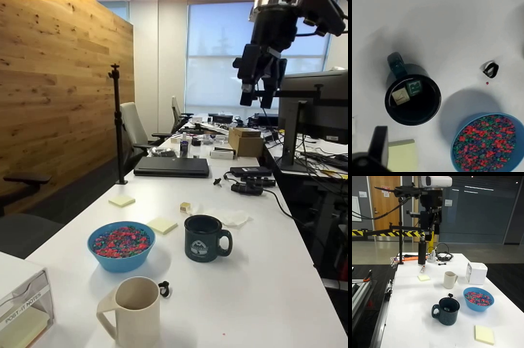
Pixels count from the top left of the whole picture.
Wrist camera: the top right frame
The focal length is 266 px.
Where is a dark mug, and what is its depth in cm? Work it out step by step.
Position in the image: (412, 108)
Edges: (386, 87), (440, 91)
Size in pixels = √((440 - 386)² + (91 - 87)²) = 54 px
Physical size ≈ 9.6 cm
Distance from the camera = focal length × physical size / size in pixels = 266 × 9.6 / 54 = 47.3 cm
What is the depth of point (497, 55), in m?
0.57
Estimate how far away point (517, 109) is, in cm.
63.2
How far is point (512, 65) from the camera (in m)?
0.58
